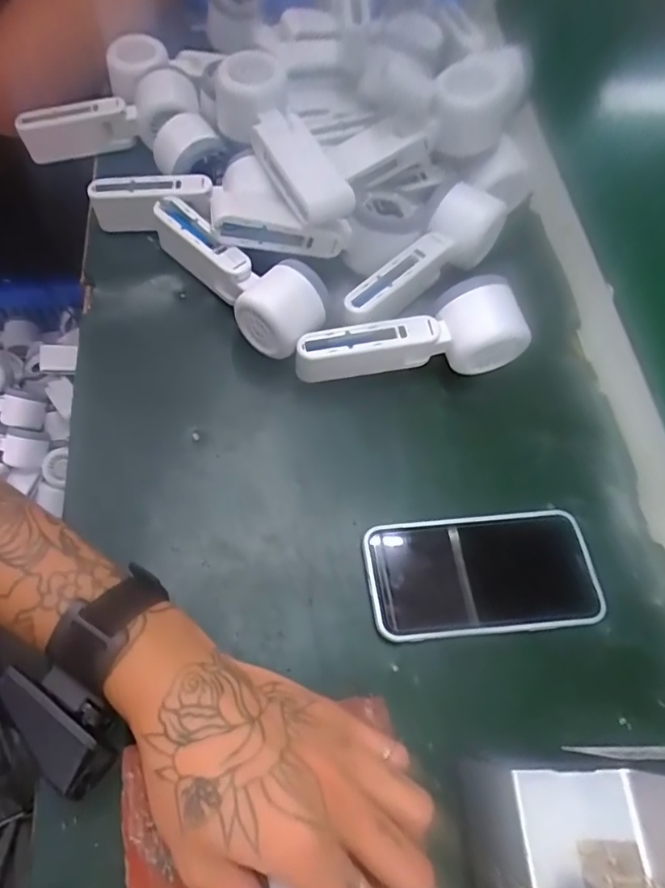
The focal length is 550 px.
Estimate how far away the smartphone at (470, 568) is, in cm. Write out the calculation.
Edges: (368, 587), (593, 565)
Real span across the view ≈ 14.7 cm
Span in the image = sqrt((593 - 368)^2 + (587 - 565)^2) = 226 px
Distance from the camera = focal length * real span / span in the image = 550 * 14.7 / 226 = 35.8 cm
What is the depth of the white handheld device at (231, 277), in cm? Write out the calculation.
Edges: (156, 202), (294, 352)
Real span across the view ≈ 16.1 cm
Span in the image = sqrt((294 - 156)^2 + (352 - 202)^2) = 204 px
Distance from the camera = focal length * real span / span in the image = 550 * 16.1 / 204 = 43.4 cm
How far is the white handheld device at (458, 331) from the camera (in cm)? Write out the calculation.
Edges: (299, 378), (518, 305)
Real span across the view ≈ 17.2 cm
Span in the image = sqrt((518 - 299)^2 + (378 - 305)^2) = 231 px
Distance from the camera = focal length * real span / span in the image = 550 * 17.2 / 231 = 41.0 cm
